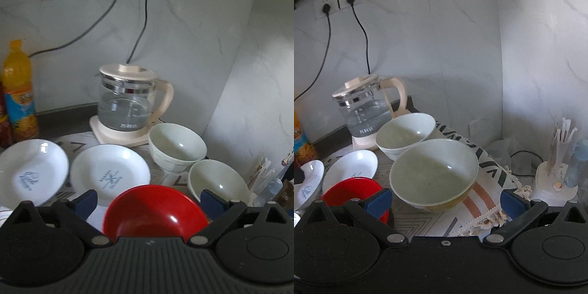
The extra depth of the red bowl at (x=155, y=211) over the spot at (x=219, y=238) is 24.1cm.
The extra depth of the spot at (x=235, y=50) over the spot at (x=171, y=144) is 27.1cm.
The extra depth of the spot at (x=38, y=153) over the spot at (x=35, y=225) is 31.2cm.
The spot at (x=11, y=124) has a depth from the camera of 34.4cm.
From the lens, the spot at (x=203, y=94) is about 87.7cm away.
